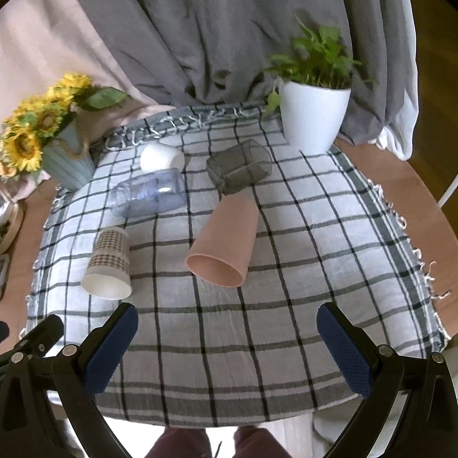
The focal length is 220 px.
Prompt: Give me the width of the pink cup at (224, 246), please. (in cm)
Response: about 6.6 cm

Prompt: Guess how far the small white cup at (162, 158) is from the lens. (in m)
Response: about 0.352 m

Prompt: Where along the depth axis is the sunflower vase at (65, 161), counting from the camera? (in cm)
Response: about 35.6 cm

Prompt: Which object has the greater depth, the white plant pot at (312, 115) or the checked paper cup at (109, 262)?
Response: the white plant pot

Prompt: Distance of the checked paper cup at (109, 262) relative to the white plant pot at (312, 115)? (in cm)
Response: about 39.6 cm

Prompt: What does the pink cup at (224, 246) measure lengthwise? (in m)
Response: about 0.122 m

